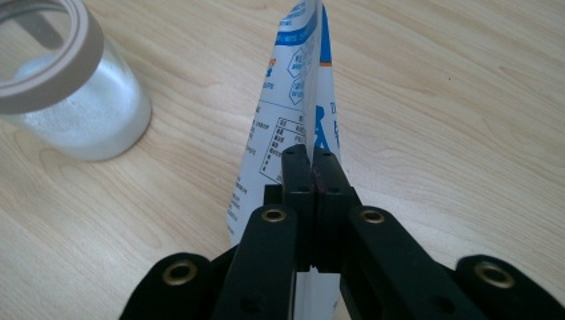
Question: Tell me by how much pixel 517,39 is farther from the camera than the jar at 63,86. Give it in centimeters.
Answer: With the jar at 63,86 set to zero depth, pixel 517,39 sits at 13.0 cm.

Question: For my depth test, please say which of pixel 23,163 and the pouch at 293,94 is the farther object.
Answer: Ranking pixel 23,163 and the pouch at 293,94 by depth, the farther comes out as pixel 23,163.

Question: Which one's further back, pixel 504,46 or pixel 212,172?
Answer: Looking at pixel 504,46 and pixel 212,172, the one further back is pixel 504,46.

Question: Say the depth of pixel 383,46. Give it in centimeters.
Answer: In camera coordinates, pixel 383,46 has a depth of 27.2 cm.

